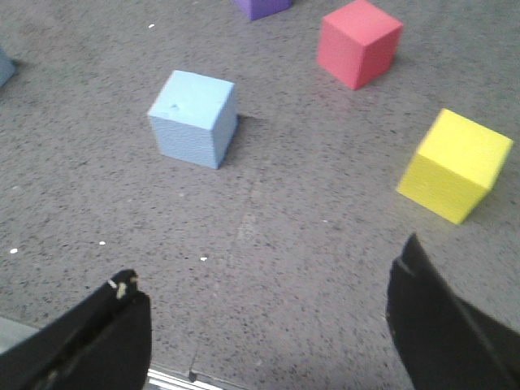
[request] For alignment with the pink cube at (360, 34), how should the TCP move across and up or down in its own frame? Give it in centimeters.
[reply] 10.0 cm right, then 7.1 cm up
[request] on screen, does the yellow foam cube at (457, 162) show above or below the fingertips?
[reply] Above
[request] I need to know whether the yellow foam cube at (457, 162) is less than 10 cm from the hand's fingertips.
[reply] No
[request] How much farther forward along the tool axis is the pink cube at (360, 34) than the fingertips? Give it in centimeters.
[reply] Approximately 34.4 cm
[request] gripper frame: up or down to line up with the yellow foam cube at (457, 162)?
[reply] Down
